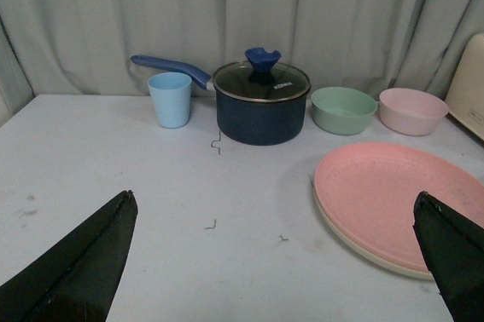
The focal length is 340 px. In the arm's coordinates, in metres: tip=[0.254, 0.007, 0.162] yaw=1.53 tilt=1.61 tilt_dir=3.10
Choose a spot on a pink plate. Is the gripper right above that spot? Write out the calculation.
Pink plate: pixel (407, 194)
Spot straight below the gripper: below the image
Gap right in the image ≈ 0.236 m
Gap up in the image ≈ 0.287 m
Image right, in the arm's axes = (cos(yaw), sin(yaw)) = (cos(1.53), sin(1.53)) = (0.041, 0.999)
Image up, in the arm's axes = (-sin(yaw), cos(yaw)) = (-0.999, 0.041)
Move = gap right * image right + gap up * image up = 0.236 * (0.041, 0.999) + 0.287 * (-0.999, 0.041) = (-0.277, 0.248) m
New position = tip + move = (0.254, 0.007) + (-0.277, 0.248) = (-0.023, 0.255) m
Distance to move = sqrt((-0.277)^2 + 0.248^2) = 0.372 m
Lined up (within 0.02 m)? 0.372 >= 0.02, so no
